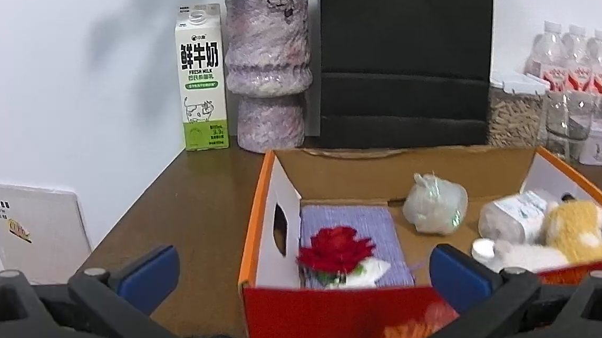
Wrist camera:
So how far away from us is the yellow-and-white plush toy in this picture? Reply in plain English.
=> About 27.3 centimeters from the camera.
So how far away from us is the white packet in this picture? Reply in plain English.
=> About 33.9 centimeters from the camera.
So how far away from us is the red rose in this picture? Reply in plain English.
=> About 31.0 centimeters from the camera.
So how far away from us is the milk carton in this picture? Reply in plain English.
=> About 59.9 centimeters from the camera.
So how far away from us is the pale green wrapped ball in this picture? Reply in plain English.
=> About 36.4 centimeters from the camera.
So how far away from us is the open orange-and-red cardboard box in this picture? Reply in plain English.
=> About 29.1 centimeters from the camera.
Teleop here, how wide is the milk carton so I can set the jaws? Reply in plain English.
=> Close to 7.2 centimeters.
